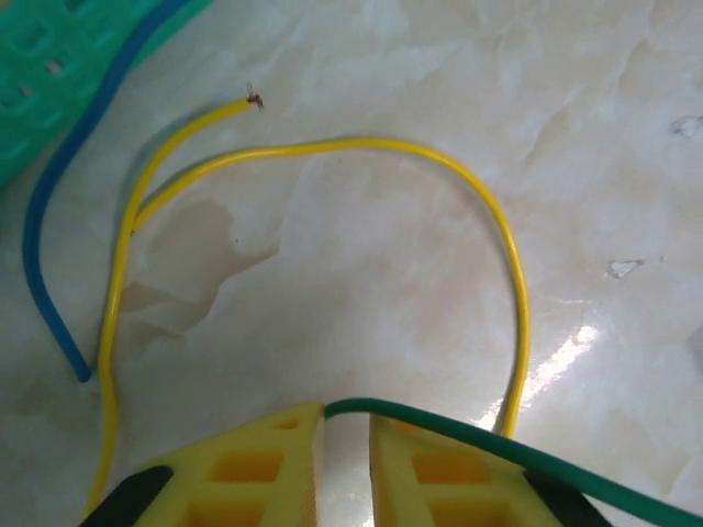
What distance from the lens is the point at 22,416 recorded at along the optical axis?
11.2cm

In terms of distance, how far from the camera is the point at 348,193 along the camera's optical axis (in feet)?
0.41

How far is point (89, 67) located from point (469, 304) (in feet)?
0.41

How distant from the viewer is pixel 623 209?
0.13 m

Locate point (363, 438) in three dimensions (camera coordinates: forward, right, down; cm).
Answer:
(12.1, 0.5, 4.8)

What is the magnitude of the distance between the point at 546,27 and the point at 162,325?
14.5cm

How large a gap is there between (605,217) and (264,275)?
105mm

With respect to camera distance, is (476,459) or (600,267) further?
(600,267)

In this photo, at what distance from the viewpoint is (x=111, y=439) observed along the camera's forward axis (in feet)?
0.37

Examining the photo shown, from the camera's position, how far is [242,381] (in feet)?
0.39

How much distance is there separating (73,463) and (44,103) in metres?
0.10

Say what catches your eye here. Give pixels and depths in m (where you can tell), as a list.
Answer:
- cropped teal basket (45, 66): 0.114 m
- tabletop (439, 242): 0.126 m
- dark green cable (471, 437)

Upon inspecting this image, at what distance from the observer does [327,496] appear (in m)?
0.12

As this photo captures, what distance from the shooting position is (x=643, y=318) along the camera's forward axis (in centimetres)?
13.2

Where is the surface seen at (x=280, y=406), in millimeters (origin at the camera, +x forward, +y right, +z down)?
(119, -17, 38)

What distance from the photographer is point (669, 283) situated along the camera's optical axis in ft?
0.44
